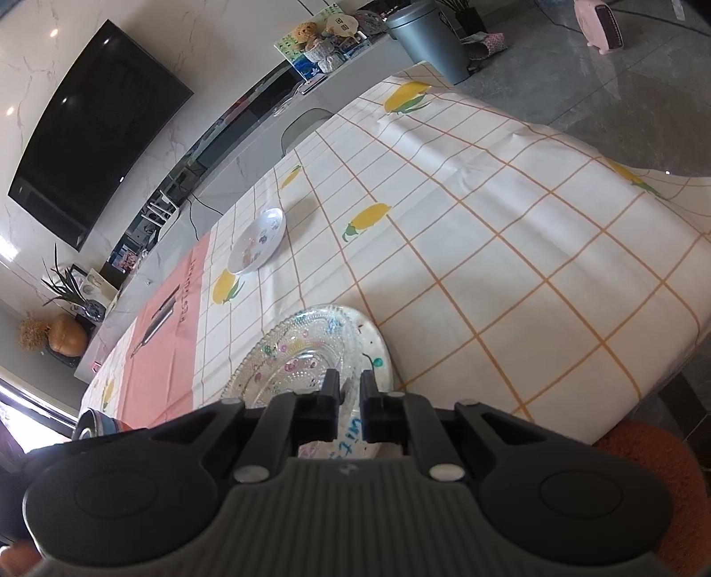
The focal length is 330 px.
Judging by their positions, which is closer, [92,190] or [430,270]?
[430,270]

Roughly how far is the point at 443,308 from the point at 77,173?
1.928 metres

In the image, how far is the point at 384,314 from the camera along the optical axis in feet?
0.694

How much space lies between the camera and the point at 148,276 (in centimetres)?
162.1

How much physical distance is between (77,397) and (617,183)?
10.256 ft

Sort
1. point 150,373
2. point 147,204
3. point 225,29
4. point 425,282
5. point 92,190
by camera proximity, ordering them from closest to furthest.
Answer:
point 425,282, point 150,373, point 225,29, point 92,190, point 147,204

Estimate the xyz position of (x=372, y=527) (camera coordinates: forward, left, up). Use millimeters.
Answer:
(43, -4, -35)

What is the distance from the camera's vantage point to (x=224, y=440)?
0.070 m

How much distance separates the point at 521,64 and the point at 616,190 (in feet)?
4.274

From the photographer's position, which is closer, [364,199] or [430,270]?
[430,270]

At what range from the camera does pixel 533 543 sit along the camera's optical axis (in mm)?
34

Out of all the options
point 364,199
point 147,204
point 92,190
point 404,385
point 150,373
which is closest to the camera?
point 404,385

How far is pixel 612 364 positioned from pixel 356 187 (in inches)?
10.93

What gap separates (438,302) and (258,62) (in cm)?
166.3

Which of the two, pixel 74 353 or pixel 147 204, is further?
pixel 74 353

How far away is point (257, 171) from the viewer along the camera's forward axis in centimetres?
142.9

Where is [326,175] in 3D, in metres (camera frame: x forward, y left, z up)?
(0.383, 0.028, 0.150)

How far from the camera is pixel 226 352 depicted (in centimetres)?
31.0

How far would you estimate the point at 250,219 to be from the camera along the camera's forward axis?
1.519ft

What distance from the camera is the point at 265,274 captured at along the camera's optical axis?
34.1 cm

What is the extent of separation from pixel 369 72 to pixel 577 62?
89.2cm

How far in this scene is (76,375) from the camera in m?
1.915

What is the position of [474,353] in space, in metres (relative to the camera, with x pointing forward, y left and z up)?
(0.160, -0.064, -0.027)
